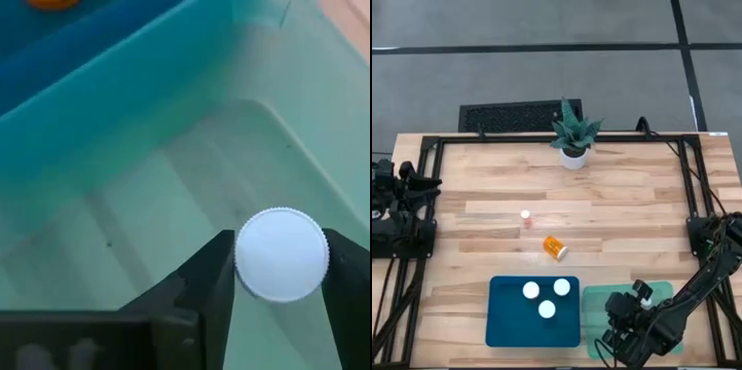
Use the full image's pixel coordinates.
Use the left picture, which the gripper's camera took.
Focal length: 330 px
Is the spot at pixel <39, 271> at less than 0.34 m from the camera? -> yes
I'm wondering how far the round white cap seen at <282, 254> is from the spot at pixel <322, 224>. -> 0.071 m
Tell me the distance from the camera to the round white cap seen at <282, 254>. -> 0.088 m
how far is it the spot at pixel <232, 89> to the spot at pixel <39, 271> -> 0.125 m
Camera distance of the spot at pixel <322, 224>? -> 0.148 m
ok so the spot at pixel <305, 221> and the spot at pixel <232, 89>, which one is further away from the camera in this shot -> the spot at pixel <232, 89>
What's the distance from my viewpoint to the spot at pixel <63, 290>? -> 0.159 m
